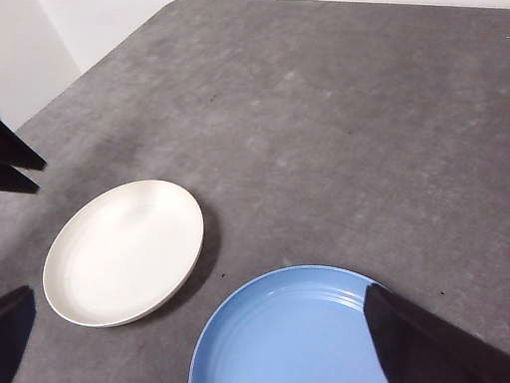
Q: What's the white plate at (127, 249)'s width in centimetres? Round it. Answer in JSON.
A: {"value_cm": 20}
Q: how far apart the white plate at (127, 249) and the blue plate at (285, 361)
In centimetres, please. Round it. Answer in JSON.
A: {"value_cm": 23}
Q: I'd like to know which is nearer the camera: the white plate at (127, 249) or the blue plate at (285, 361). Answer in JSON.
A: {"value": "blue plate"}
